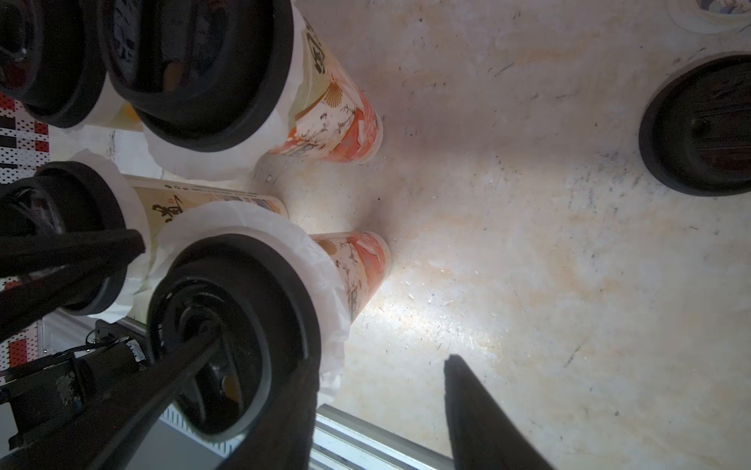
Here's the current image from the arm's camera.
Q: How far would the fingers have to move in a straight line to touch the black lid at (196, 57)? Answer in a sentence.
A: The Euclidean distance from the gripper fingertips to the black lid at (196, 57) is 13.6 centimeters.
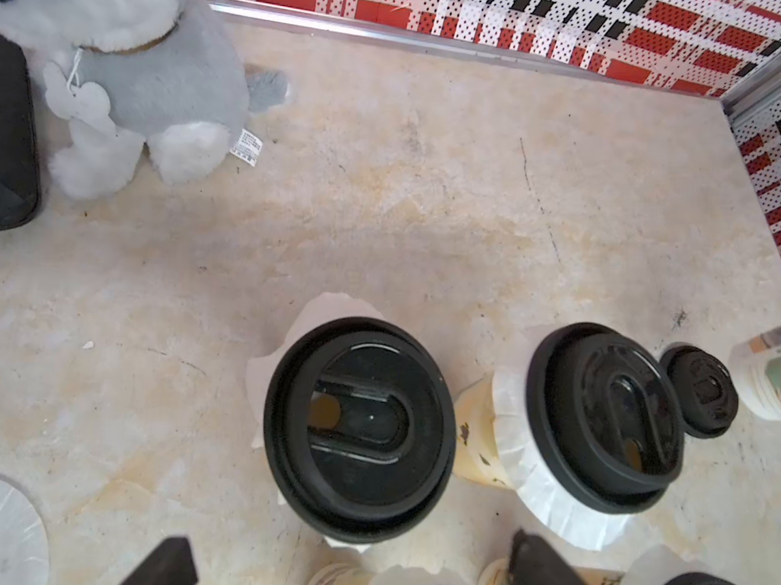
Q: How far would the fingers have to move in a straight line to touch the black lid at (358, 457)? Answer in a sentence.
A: The Euclidean distance from the gripper fingertips to the black lid at (358, 457) is 9.0 centimeters.
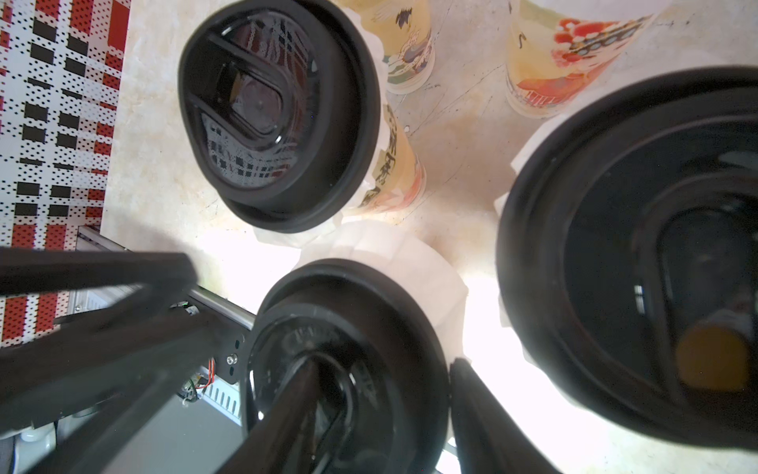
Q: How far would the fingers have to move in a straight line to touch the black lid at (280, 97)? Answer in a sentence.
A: The Euclidean distance from the gripper fingertips to the black lid at (280, 97) is 10.5 centimeters.
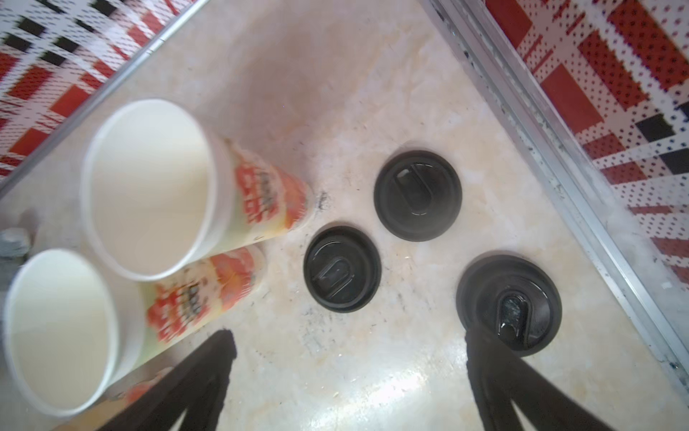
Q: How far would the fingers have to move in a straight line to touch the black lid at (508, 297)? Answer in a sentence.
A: The Euclidean distance from the gripper fingertips to the black lid at (508, 297) is 19.8 centimeters.
